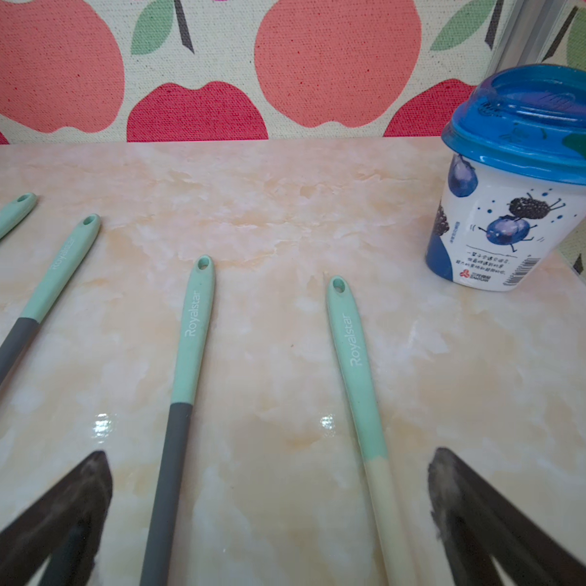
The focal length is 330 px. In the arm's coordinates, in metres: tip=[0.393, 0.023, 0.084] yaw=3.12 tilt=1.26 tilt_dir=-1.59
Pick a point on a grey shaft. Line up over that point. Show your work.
Grey shaft: pixel (173, 456)
Where the gripper would land: (267, 529)
Offset right in the image ~ -0.045 m
Offset up in the image ~ 0.023 m
Image right, in the arm's axes = (cos(yaw), sin(yaw)) = (cos(3.12), sin(3.12)) = (-1.000, 0.022)
Image up, in the arm's axes = (-sin(yaw), cos(yaw)) = (-0.022, -1.000)
Move = offset right * image right + offset up * image up = -0.045 * (-1.000, 0.022) + 0.023 * (-0.022, -1.000) = (0.044, -0.024) m
Goal = tip + move = (0.393, 0.023) + (0.044, -0.024) = (0.437, -0.001) m
Length of the move = sqrt(0.044**2 + (-0.024)**2) = 0.050 m
Already lined up (within 0.02 m)? 0.050 >= 0.02, so no
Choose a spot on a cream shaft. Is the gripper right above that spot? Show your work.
Cream shaft: pixel (378, 481)
Where the gripper would land: (267, 529)
Offset right in the image ~ 0.051 m
Offset up in the image ~ 0.016 m
Image right, in the arm's axes = (cos(yaw), sin(yaw)) = (cos(3.12), sin(3.12)) = (-1.000, 0.022)
Image up, in the arm's axes = (-sin(yaw), cos(yaw)) = (-0.022, -1.000)
Move = offset right * image right + offset up * image up = 0.051 * (-1.000, 0.022) + 0.016 * (-0.022, -1.000) = (-0.051, -0.015) m
Goal = tip + move = (0.393, 0.023) + (-0.051, -0.015) = (0.342, 0.008) m
Length of the move = sqrt((-0.051)**2 + (-0.015)**2) = 0.053 m
Lined up (within 0.02 m)? 0.053 >= 0.02, so no
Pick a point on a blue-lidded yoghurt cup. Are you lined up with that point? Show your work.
Blue-lidded yoghurt cup: pixel (530, 177)
Where the gripper would land: (267, 529)
Offset right in the image ~ 0.138 m
Offset up in the image ~ 0.129 m
Image right, in the arm's axes = (cos(yaw), sin(yaw)) = (cos(3.12), sin(3.12)) = (-1.000, 0.022)
Image up, in the arm's axes = (-sin(yaw), cos(yaw)) = (-0.022, -1.000)
Move = offset right * image right + offset up * image up = 0.138 * (-1.000, 0.022) + 0.129 * (-0.022, -1.000) = (-0.141, -0.126) m
Goal = tip + move = (0.393, 0.023) + (-0.141, -0.126) = (0.252, -0.103) m
Length of the move = sqrt((-0.141)**2 + (-0.126)**2) = 0.189 m
Lined up (within 0.02 m)? 0.189 >= 0.02, so no
